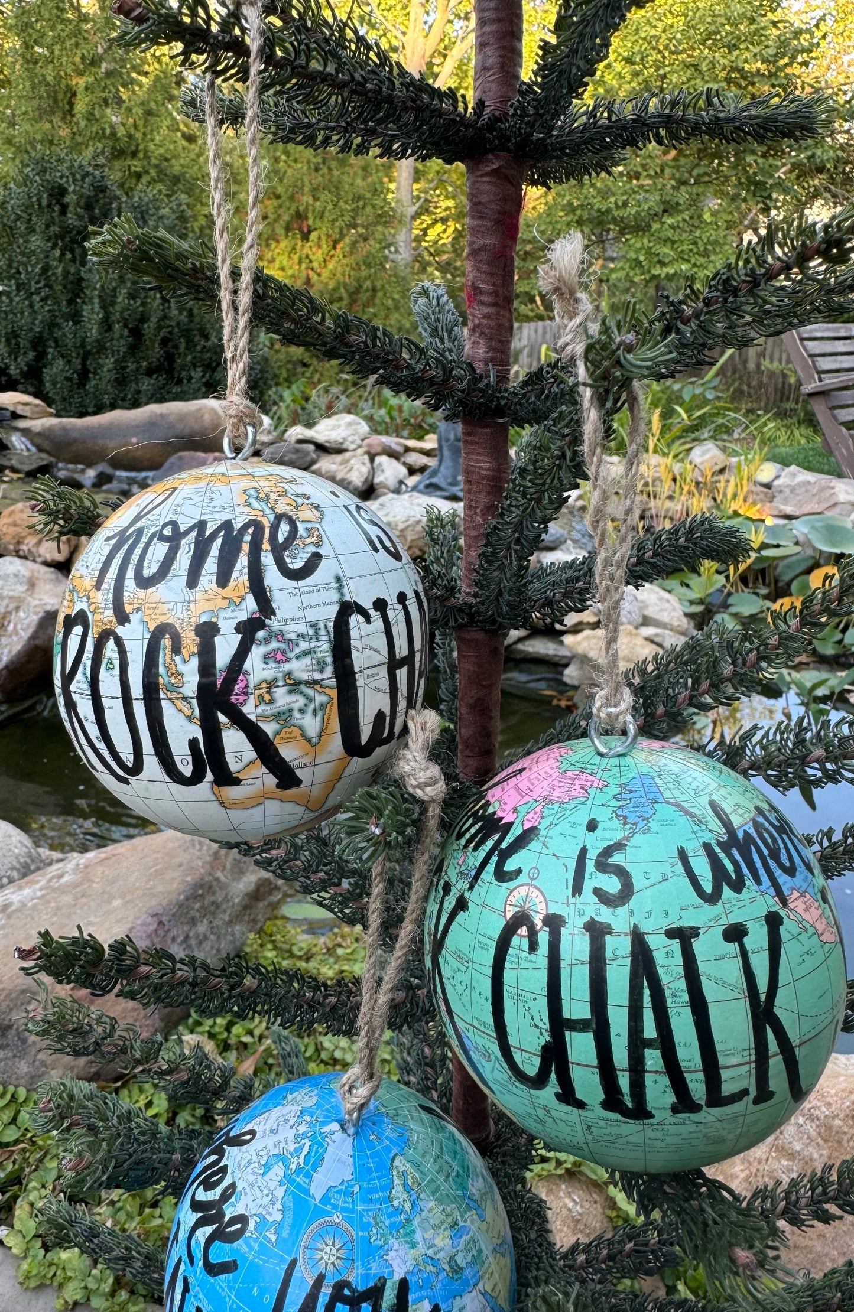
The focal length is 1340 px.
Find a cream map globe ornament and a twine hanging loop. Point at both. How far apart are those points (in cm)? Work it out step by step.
Cream map globe ornament: at (240, 651), depth ≈ 26.0 cm
Twine hanging loop: at (602, 484), depth ≈ 23.9 cm
Gap across the image ≈ 7.4 cm
Depth gap = 26.0 - 23.9 = 2.1 cm
Total distance = √(gap across the image² + depth gap²) = √(7.4² + 2.1²) = 7.7 cm
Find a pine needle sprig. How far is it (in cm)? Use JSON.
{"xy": [302, 321], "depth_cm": 28.6}
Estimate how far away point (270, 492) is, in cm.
27.7
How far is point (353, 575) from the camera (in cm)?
27.2
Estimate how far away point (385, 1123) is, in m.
0.272
